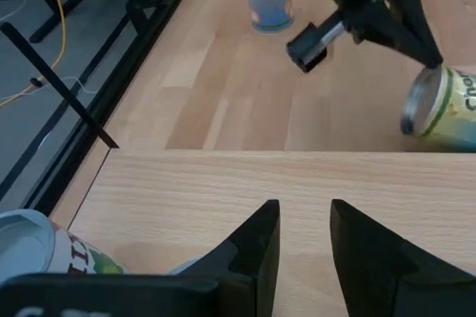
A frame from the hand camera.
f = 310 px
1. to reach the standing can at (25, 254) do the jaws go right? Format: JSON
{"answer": false}
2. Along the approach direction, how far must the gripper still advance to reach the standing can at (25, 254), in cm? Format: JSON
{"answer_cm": 4.0}
